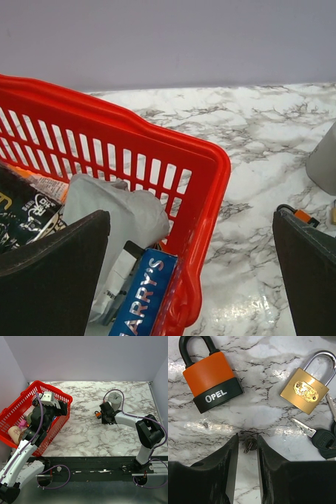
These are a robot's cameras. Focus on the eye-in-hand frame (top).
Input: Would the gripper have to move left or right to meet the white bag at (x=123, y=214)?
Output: left
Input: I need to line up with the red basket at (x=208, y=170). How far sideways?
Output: right 0.5 in
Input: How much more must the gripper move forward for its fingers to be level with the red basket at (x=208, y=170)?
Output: 3.9 in
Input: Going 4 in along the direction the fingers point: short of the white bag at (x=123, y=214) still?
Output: no
